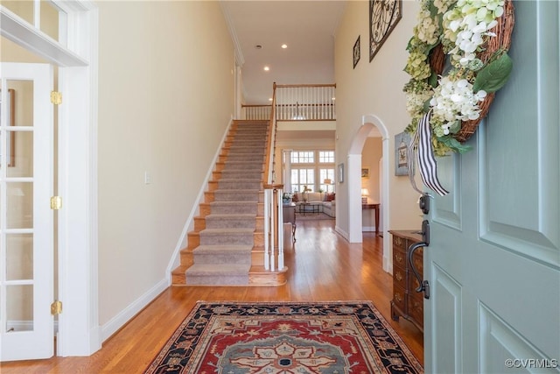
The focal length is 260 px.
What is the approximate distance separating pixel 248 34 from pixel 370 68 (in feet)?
13.4

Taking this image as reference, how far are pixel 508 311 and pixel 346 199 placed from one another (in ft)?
17.1

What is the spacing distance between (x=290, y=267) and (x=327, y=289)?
0.90 metres

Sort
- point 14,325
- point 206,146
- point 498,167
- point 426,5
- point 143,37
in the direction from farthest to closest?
point 206,146, point 143,37, point 14,325, point 426,5, point 498,167

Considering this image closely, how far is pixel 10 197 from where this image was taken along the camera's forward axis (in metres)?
1.77

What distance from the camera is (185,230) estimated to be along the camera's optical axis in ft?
11.9

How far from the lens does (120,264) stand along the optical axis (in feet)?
7.17

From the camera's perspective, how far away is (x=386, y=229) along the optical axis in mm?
3516

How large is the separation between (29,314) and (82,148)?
119cm

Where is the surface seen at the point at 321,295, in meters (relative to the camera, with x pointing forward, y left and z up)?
(2.77, -0.44, -1.14)

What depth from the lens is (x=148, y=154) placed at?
2672mm

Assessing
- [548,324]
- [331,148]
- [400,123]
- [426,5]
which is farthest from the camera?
[331,148]

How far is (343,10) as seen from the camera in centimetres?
584

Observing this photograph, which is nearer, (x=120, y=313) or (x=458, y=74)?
(x=458, y=74)

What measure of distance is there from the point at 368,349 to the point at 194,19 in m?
4.76

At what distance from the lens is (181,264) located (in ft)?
10.9

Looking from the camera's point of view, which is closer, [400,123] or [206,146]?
[400,123]

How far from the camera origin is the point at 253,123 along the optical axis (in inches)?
272

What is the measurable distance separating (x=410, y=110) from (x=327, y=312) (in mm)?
2000

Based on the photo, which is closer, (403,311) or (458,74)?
(458,74)

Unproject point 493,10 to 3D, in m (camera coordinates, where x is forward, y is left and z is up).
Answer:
(0.61, -0.49, 0.41)

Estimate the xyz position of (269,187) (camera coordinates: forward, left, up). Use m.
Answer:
(3.11, 0.12, 0.00)

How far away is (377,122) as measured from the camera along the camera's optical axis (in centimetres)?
380
